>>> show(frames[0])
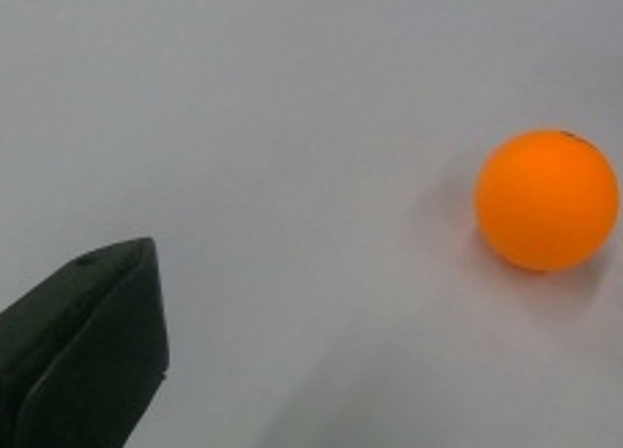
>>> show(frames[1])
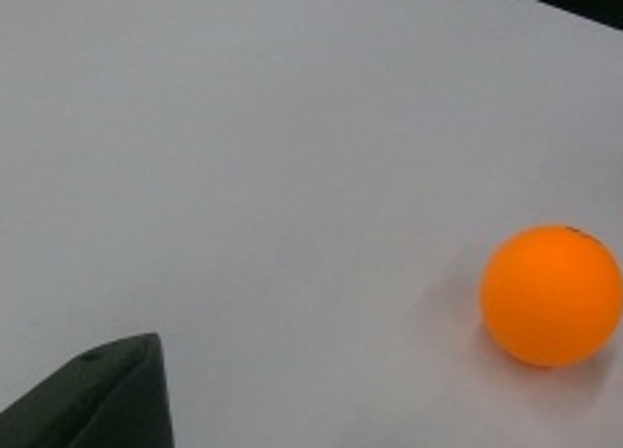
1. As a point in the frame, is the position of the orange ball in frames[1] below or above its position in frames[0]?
below
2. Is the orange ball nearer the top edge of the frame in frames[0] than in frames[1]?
yes
